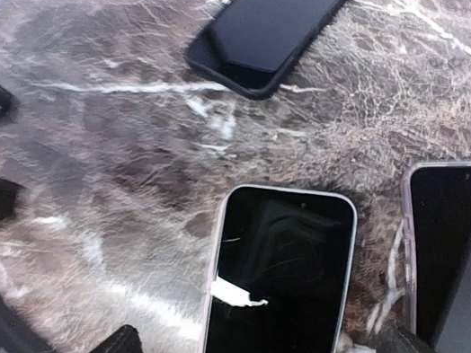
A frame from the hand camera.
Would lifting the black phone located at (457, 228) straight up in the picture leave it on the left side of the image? no
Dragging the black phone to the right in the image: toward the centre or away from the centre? away from the centre
